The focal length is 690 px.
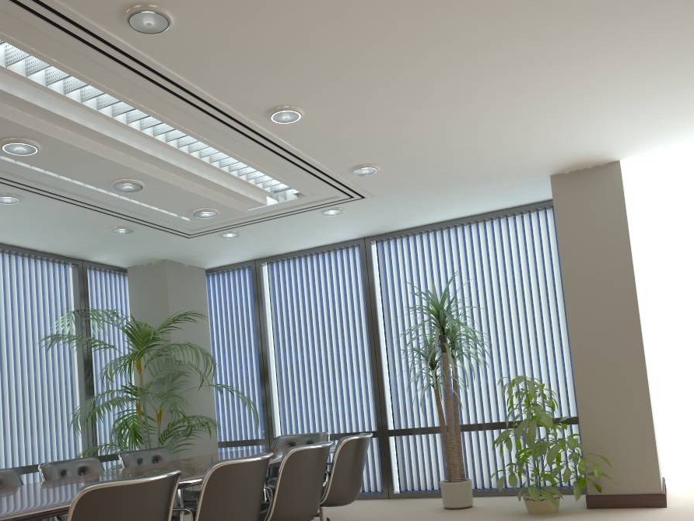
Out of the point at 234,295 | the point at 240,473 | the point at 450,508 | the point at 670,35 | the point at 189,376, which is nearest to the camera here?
the point at 240,473

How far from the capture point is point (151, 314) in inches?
325

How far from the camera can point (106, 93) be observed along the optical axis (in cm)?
415

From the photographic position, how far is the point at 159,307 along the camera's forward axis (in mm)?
8230

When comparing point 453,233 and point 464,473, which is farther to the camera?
point 453,233

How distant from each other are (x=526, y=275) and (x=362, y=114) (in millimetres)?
3379

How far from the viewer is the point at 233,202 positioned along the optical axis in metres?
5.98

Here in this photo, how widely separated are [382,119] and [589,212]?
8.07ft

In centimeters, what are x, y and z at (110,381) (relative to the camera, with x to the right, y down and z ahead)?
(-259, 131, 737)

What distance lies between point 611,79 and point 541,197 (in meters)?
2.62

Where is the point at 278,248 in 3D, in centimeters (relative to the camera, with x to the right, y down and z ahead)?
(-83, -13, 832)

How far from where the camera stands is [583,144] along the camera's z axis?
19.0 ft

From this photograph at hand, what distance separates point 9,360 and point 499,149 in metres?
5.17

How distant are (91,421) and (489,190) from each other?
4.99 metres

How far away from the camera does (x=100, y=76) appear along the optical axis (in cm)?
397

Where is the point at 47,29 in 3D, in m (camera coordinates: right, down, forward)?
(-1.45, -1.11, 3.46)

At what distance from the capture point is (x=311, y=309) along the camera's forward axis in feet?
27.9

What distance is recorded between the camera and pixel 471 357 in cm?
754

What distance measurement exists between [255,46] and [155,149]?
143 cm

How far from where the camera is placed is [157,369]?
8.10m

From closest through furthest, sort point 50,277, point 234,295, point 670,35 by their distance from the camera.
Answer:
point 670,35 → point 50,277 → point 234,295

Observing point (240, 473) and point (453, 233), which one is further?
point (453, 233)

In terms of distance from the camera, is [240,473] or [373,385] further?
[373,385]
